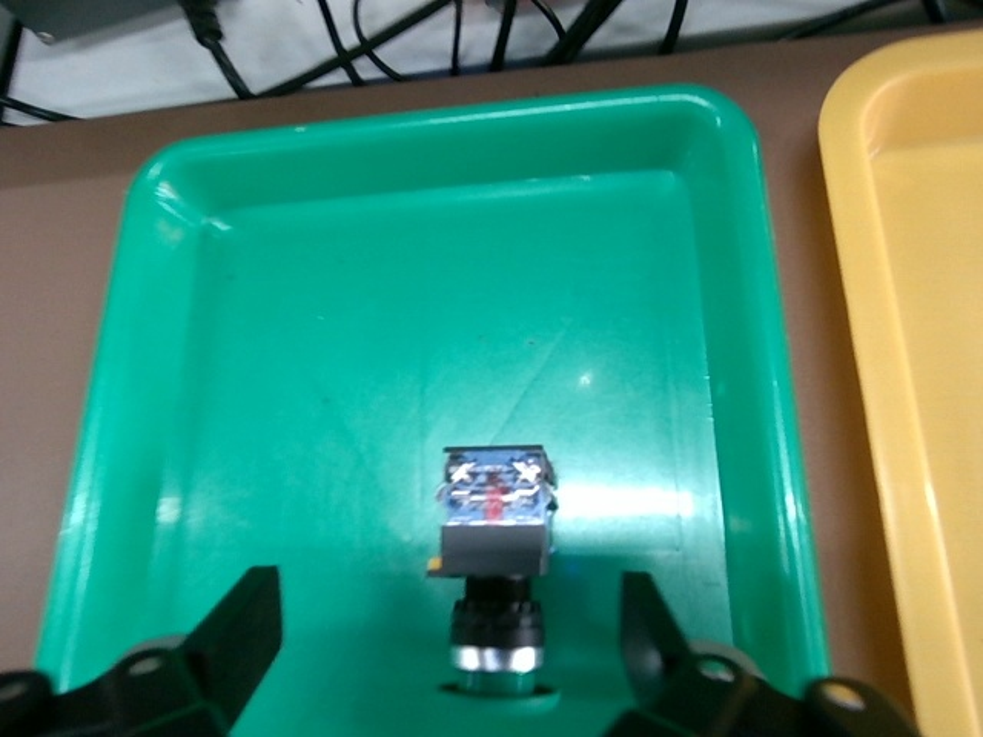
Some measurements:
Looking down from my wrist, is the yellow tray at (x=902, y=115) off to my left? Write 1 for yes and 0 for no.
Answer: 0
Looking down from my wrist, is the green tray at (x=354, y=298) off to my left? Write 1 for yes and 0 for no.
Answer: 1
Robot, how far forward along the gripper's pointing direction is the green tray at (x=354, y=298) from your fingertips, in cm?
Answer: Approximately 9.2 cm.
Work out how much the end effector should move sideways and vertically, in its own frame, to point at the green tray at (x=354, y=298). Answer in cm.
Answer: Left by 4.7 cm, up by 8.0 cm.
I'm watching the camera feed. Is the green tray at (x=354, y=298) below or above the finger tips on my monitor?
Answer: Above.
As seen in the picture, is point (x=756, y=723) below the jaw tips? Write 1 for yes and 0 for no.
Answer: 1.
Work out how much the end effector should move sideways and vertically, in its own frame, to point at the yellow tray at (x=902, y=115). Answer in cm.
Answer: Right by 16.0 cm, up by 14.6 cm.
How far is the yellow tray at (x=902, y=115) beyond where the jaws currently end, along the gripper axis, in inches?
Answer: Approximately 2.6 in.
